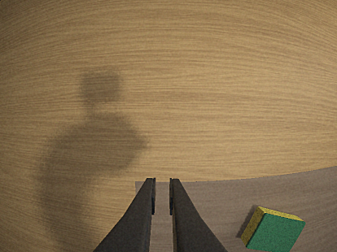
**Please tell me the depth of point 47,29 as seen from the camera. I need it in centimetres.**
27.8 cm

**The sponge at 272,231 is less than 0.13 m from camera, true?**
nope

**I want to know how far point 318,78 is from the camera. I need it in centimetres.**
26.4 cm

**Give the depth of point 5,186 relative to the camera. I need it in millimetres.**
277 mm

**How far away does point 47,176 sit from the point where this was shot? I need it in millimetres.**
275 mm

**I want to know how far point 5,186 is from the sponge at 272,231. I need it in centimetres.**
53.1 cm

